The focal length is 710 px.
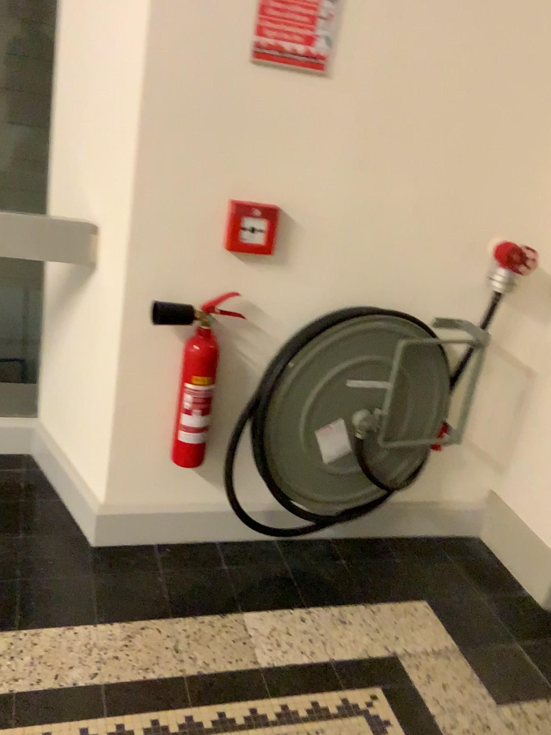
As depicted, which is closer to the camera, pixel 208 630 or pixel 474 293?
pixel 208 630

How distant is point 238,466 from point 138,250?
2.55 feet

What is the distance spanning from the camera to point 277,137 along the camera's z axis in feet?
6.23

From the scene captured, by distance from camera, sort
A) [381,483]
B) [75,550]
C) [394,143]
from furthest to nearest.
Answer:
[381,483]
[75,550]
[394,143]

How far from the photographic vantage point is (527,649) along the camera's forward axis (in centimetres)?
208

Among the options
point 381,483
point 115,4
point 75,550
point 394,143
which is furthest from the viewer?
point 381,483

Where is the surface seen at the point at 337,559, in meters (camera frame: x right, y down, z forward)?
(0.20, 0.63, 2.32)

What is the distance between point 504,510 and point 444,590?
0.38 meters

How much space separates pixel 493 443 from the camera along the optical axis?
2.50 m

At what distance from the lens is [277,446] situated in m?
2.05

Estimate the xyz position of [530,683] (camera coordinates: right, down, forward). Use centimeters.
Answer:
(71, 87, 195)

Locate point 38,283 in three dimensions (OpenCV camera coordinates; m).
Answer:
(-0.82, -0.29, 2.44)

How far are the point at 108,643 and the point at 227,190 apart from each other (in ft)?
4.05

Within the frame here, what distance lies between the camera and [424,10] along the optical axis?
73.9 inches

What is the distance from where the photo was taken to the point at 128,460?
2.14 metres

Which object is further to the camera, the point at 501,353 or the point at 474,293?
the point at 501,353

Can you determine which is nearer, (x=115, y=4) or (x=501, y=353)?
(x=115, y=4)

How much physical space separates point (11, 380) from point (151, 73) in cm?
145

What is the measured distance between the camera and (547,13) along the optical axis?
1.98 metres

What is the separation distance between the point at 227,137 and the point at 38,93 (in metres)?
0.75

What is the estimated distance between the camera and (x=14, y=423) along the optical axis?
2608 mm

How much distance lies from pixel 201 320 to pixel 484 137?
98 cm

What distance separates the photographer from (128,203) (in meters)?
1.85
